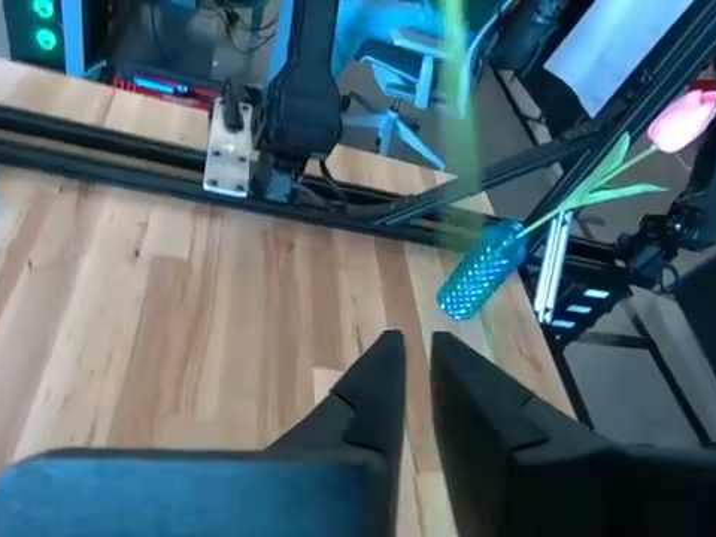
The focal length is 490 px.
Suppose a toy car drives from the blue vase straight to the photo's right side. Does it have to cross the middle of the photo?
no
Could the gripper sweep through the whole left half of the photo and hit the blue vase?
no
